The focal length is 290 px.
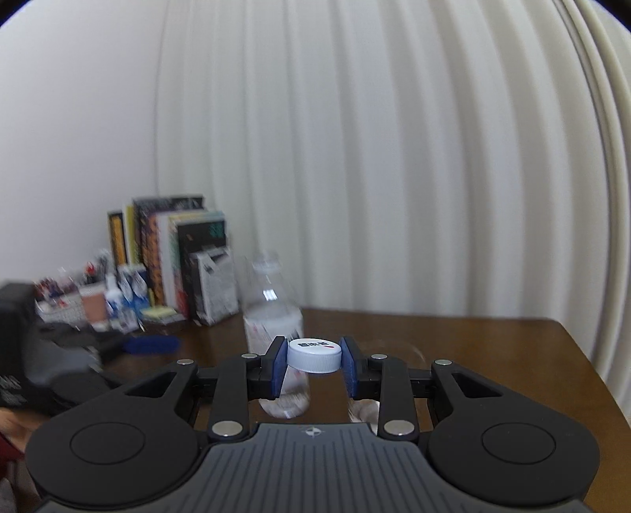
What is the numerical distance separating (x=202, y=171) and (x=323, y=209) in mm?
407

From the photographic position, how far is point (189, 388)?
0.248ft

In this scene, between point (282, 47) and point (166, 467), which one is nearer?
point (166, 467)

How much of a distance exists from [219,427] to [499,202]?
600 millimetres

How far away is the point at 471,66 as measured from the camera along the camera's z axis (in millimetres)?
432

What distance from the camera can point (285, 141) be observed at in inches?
26.61

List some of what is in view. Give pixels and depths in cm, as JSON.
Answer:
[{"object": "white bottle cap", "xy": [314, 355], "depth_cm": 12.1}]

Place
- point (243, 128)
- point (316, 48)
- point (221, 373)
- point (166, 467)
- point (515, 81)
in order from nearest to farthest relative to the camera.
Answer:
point (166, 467)
point (221, 373)
point (515, 81)
point (316, 48)
point (243, 128)

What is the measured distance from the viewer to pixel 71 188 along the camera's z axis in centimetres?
61.9

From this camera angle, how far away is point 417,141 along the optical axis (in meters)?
0.552

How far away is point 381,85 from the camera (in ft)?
1.794

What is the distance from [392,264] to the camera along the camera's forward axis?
0.635m

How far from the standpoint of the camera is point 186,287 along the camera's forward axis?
60.8 centimetres

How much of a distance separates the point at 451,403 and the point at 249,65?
860mm

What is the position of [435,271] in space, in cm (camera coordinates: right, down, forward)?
(25.8, -0.5, 60.1)

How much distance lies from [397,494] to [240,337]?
0.541m

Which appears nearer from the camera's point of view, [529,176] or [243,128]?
[529,176]

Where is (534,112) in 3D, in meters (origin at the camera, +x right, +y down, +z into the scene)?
(0.438, -0.324, 0.403)
